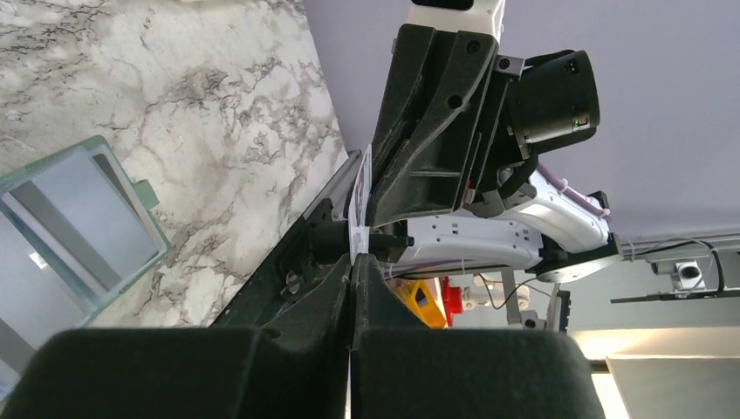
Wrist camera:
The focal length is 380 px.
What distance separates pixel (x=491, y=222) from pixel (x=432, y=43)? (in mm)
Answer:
363 millimeters
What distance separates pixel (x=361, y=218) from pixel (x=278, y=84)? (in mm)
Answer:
442 millimeters
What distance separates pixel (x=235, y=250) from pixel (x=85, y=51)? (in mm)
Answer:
215 millimeters
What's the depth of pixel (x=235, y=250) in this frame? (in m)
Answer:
0.407 meters
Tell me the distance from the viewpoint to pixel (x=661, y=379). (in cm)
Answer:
277.5 centimeters
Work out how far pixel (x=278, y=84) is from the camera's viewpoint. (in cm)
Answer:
54.0 centimeters
